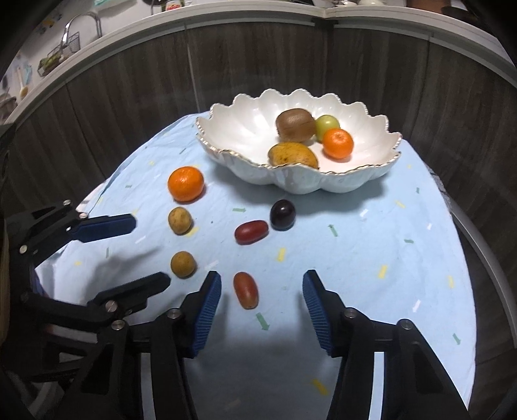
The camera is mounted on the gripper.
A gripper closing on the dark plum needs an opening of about 0.025 m.
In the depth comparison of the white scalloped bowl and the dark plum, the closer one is the dark plum.
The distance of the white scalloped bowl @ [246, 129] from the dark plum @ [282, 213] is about 0.209 m.
